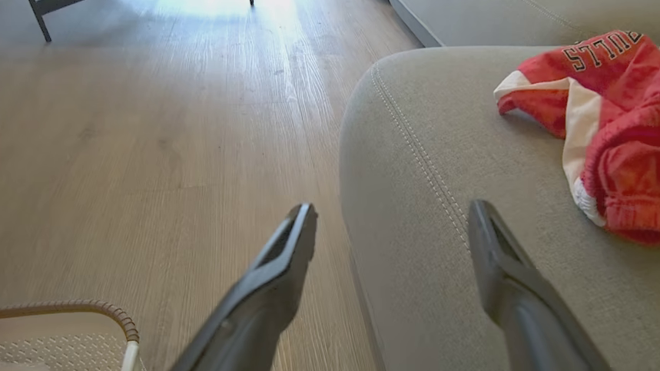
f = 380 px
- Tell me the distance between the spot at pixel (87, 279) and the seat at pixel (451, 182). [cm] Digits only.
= 59.7
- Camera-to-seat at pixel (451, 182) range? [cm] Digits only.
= 27.0
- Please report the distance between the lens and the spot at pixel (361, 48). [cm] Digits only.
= 124.4
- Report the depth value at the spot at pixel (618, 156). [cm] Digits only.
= 18.6
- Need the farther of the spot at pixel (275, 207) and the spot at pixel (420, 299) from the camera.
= spot at pixel (275, 207)
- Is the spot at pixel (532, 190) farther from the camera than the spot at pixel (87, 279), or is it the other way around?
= spot at pixel (87, 279)
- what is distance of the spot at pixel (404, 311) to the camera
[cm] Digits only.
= 31.2
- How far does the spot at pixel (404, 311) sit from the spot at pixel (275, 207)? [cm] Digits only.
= 45.7
